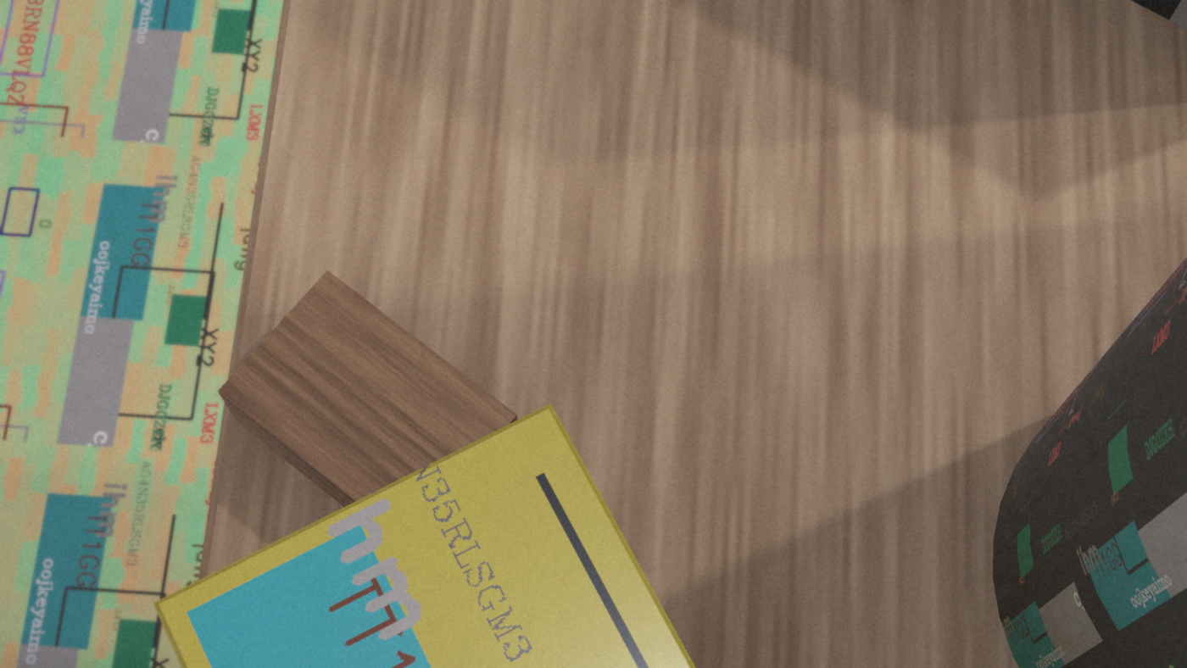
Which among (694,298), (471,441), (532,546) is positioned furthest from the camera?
(694,298)

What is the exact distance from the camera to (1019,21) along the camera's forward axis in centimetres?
35.1

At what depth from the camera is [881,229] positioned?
1.100ft

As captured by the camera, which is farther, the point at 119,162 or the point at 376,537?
the point at 119,162

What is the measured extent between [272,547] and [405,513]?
19mm

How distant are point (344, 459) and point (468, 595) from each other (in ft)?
0.227

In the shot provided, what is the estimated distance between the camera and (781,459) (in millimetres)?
319

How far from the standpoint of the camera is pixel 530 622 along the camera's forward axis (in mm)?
237

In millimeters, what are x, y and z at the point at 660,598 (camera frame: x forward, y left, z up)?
(310, -12, -47)

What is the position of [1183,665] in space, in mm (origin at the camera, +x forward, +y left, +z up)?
(236, -80, -45)

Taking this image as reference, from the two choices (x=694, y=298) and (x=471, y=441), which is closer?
(x=471, y=441)

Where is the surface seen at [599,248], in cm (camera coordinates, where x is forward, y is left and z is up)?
(33.4, -0.1, 1.6)

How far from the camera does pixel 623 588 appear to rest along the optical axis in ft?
0.782

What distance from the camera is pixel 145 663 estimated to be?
106.3 centimetres

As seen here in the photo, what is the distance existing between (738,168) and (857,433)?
0.189 ft

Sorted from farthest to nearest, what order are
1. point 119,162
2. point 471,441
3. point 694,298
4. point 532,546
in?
point 119,162 → point 694,298 → point 471,441 → point 532,546

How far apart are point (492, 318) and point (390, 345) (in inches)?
1.07

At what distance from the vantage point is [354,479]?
0.983 ft

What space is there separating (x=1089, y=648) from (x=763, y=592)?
6.5cm

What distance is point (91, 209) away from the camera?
3.828ft

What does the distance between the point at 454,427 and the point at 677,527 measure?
0.045 metres

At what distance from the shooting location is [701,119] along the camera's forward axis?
1.126ft
